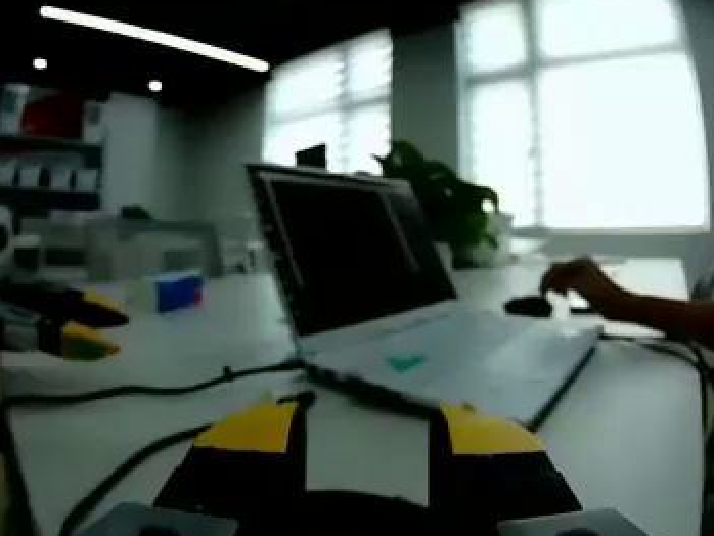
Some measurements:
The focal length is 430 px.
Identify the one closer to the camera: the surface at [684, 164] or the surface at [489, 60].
The surface at [684, 164].

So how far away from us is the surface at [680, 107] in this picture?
Approx. 196 cm.

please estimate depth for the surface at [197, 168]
Approx. 545 cm.

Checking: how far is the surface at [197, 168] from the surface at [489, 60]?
Approx. 409 cm.

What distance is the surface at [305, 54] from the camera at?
Approx. 417 cm.

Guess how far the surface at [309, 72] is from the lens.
Approx. 412 cm.

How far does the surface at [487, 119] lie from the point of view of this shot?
Approx. 291 cm.

